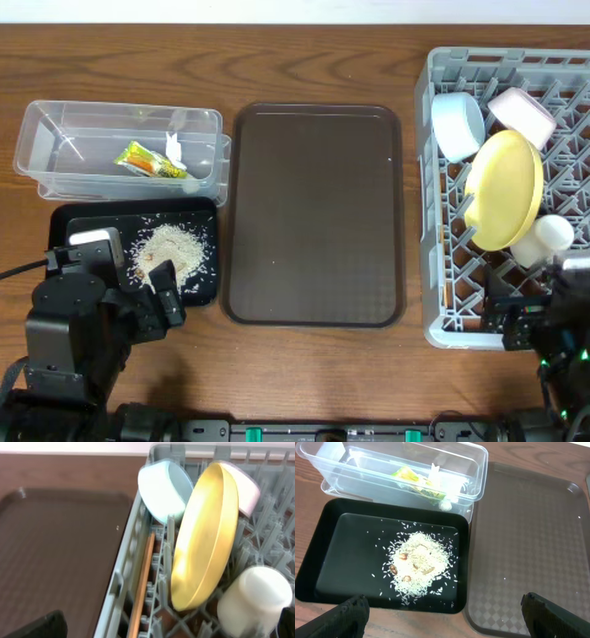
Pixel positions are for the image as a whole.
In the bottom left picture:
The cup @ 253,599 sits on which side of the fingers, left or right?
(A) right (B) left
A
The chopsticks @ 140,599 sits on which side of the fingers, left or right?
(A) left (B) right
A
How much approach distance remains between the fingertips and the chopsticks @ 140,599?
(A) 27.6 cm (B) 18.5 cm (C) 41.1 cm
B
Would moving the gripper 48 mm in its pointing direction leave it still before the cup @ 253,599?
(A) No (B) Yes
B
